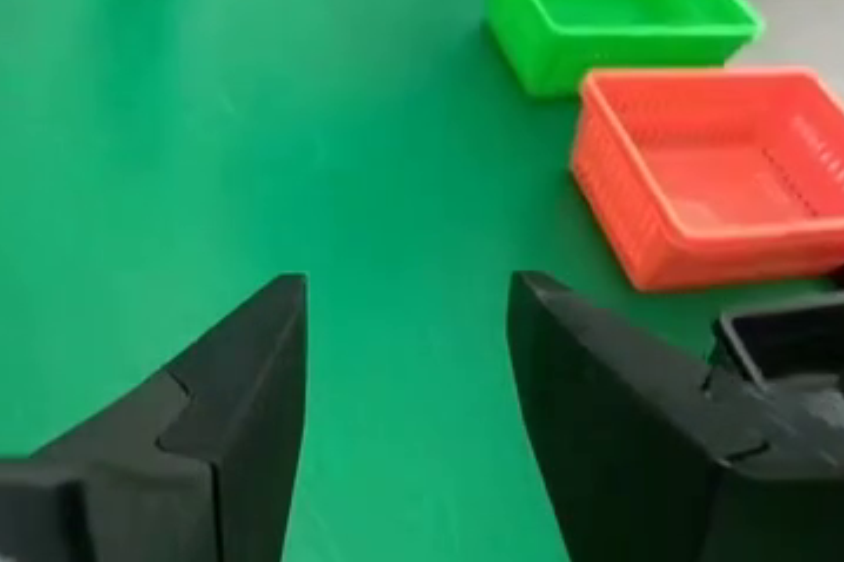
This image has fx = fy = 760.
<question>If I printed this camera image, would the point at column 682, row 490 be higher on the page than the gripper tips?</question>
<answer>No</answer>
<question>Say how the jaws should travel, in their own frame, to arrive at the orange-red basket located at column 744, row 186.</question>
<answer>Right by 9.2 in, down by 4.3 in and forward by 12.6 in</answer>
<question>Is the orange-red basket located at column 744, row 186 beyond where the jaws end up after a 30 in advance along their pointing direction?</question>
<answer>No</answer>
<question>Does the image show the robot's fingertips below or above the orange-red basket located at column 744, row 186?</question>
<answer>Below</answer>
